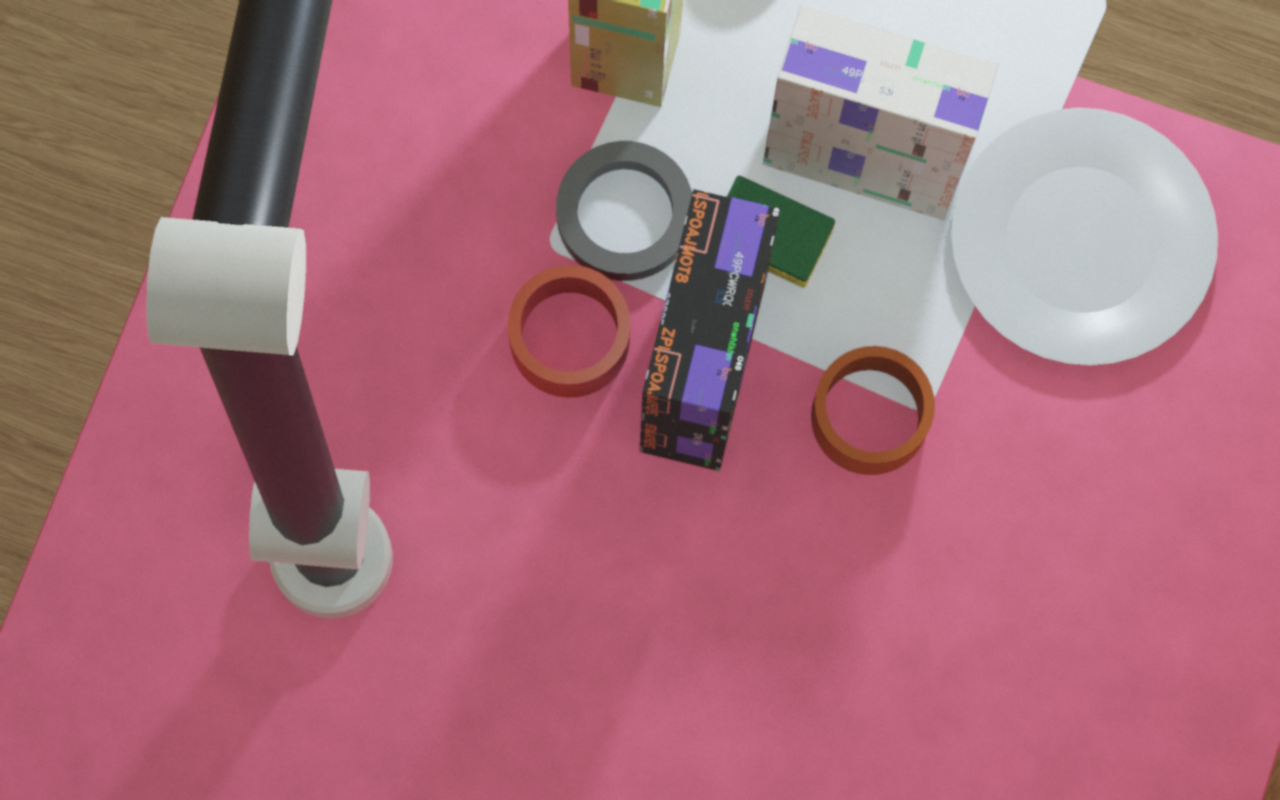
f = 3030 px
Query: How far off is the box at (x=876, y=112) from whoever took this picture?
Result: 2.23 m
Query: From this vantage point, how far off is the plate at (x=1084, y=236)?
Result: 2.42 m
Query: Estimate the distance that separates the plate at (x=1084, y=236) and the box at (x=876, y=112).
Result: 0.28 m
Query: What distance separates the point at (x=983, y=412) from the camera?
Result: 2.39 m
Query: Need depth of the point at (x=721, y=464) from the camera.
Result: 2.35 m
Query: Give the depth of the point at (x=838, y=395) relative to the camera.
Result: 2.39 m
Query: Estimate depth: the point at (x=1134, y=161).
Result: 2.43 m
